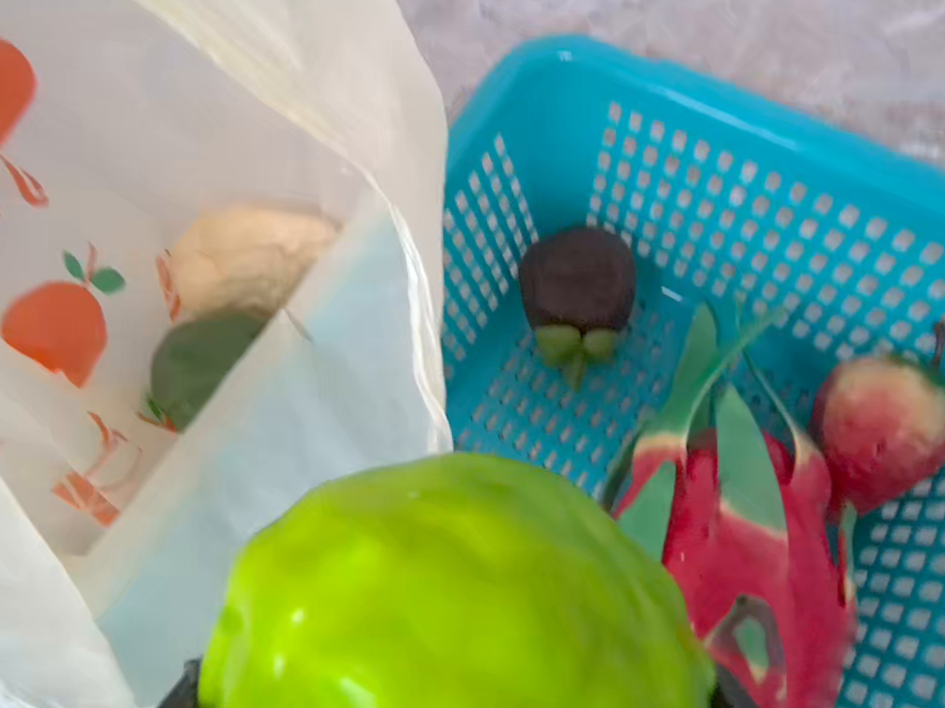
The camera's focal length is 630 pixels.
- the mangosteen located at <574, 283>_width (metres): 0.055
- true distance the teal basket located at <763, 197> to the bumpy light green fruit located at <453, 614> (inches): 9.8
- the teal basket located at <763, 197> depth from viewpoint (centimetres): 26.5
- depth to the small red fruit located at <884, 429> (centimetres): 25.0
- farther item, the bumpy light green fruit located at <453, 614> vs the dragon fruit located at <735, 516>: dragon fruit
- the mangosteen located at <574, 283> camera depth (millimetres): 299
